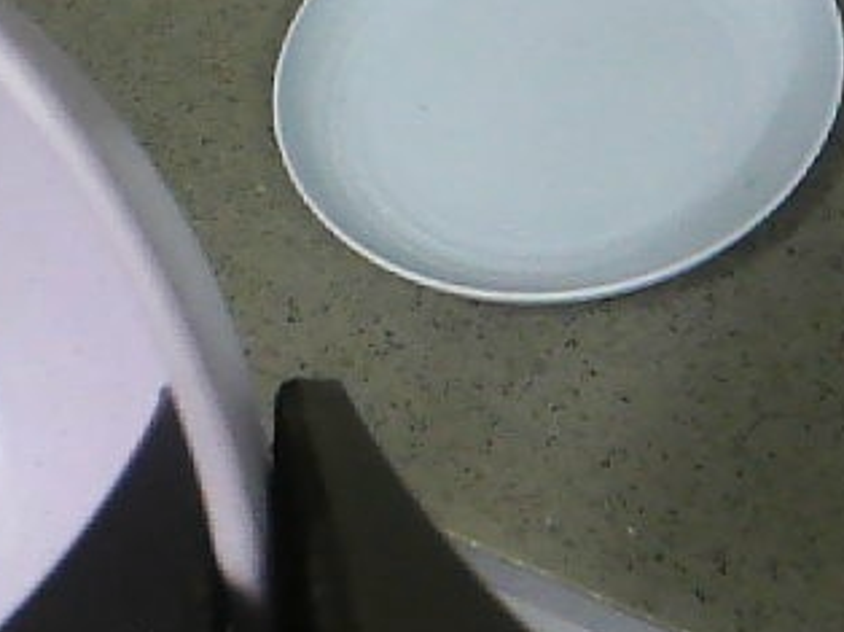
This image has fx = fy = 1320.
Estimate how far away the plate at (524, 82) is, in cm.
51.0
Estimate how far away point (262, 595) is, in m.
0.097
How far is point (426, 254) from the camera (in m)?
0.511
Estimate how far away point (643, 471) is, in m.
0.451
